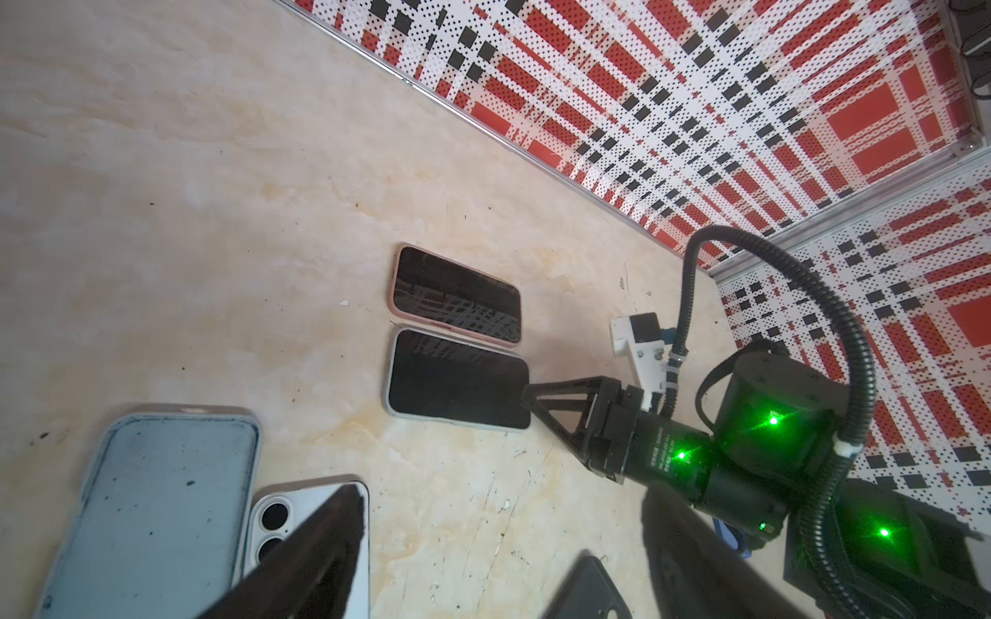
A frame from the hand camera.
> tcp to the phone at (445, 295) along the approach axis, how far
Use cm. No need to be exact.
26 cm
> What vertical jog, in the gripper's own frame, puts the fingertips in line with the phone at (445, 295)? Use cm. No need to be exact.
down 6 cm
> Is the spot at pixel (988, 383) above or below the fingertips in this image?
above
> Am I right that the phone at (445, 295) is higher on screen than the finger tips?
yes
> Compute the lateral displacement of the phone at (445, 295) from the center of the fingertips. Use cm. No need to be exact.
left 5 cm
